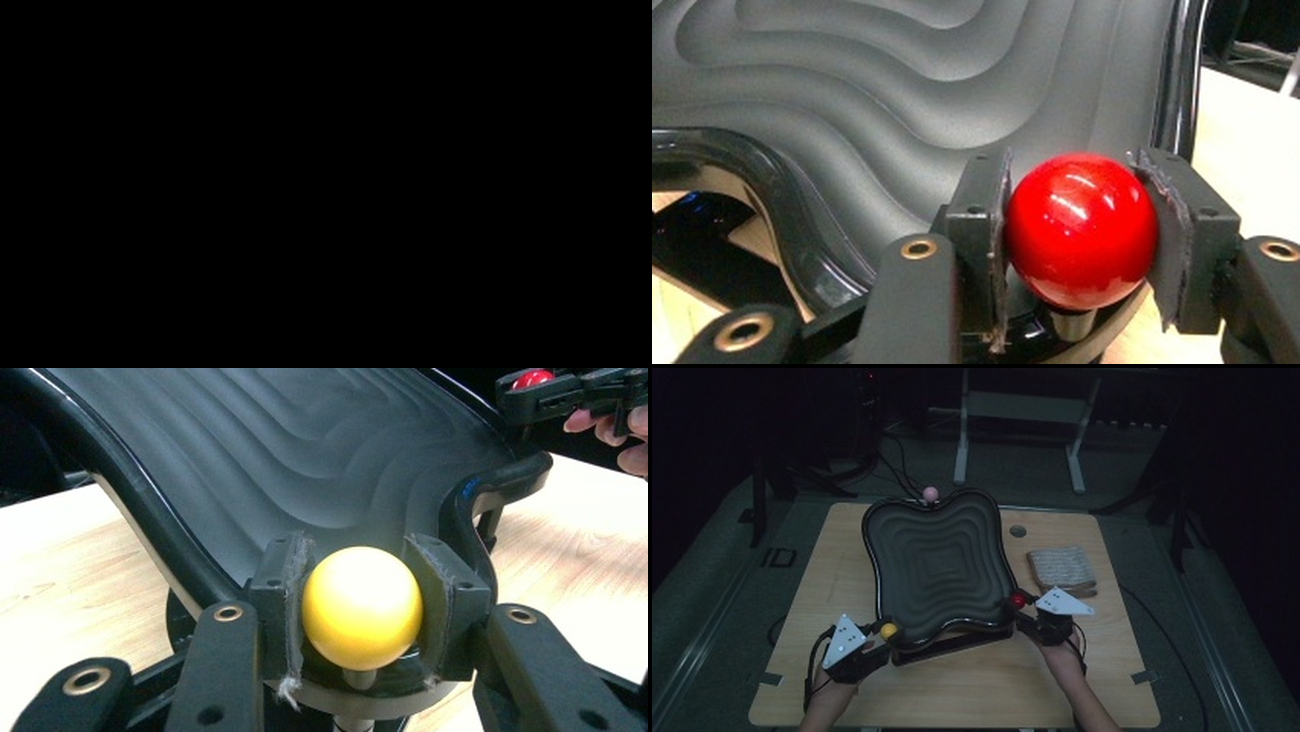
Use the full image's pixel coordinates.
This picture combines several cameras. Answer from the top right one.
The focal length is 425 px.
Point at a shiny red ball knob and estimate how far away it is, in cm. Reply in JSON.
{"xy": [1080, 230], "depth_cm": 8.0}
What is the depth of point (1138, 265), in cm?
8.3
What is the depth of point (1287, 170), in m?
0.33
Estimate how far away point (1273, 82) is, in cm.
167.7
